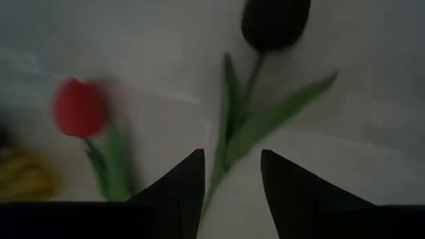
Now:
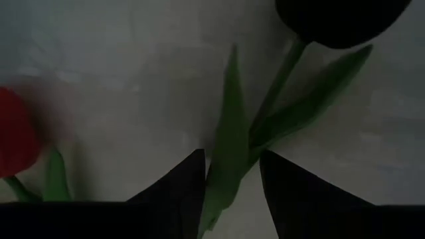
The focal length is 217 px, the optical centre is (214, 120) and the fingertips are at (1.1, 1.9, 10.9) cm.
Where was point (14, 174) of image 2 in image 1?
[87, 136]
